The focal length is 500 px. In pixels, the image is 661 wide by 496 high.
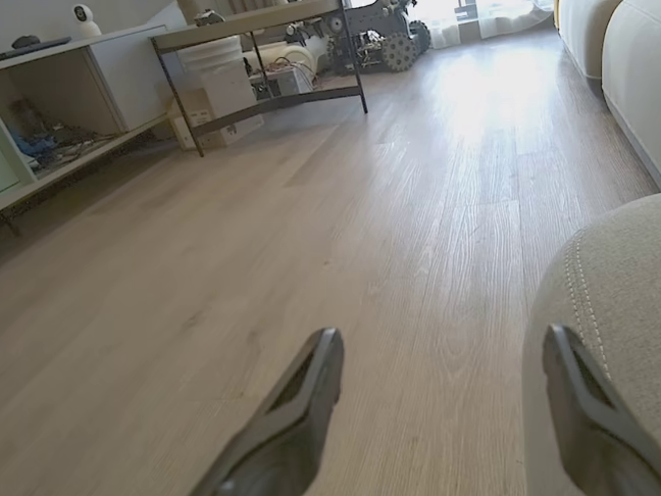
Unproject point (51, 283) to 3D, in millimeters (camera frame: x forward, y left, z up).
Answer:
(1463, 701, -93)

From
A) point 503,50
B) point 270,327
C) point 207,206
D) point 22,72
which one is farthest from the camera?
point 503,50

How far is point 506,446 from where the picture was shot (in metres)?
0.560

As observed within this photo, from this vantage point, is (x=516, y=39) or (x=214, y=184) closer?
(x=214, y=184)

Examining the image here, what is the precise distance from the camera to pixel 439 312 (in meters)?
0.829

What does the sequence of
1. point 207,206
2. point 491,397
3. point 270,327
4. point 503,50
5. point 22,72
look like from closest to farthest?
point 491,397 < point 270,327 < point 207,206 < point 22,72 < point 503,50

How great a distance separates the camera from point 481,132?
1582 millimetres

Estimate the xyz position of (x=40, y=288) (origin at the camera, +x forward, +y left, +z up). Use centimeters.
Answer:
(145.8, 72.5, -10.5)

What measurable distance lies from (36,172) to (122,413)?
125.4 cm

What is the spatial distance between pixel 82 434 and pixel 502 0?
3.447 metres

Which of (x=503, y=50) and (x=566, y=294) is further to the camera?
(x=503, y=50)

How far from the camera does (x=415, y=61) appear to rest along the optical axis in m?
3.060

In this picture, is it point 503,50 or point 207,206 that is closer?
point 207,206

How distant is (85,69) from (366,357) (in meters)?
1.732

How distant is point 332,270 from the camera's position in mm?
1074

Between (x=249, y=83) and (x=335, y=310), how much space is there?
167.2 cm

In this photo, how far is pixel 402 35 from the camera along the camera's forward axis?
2918 millimetres

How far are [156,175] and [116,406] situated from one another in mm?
1451

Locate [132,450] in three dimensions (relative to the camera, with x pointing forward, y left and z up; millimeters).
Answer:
(784, 277, -290)

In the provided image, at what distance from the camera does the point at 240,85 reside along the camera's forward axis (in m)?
2.316

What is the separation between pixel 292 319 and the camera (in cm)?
95.5

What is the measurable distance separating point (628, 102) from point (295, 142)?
1.343 meters

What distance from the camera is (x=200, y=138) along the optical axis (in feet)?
7.283
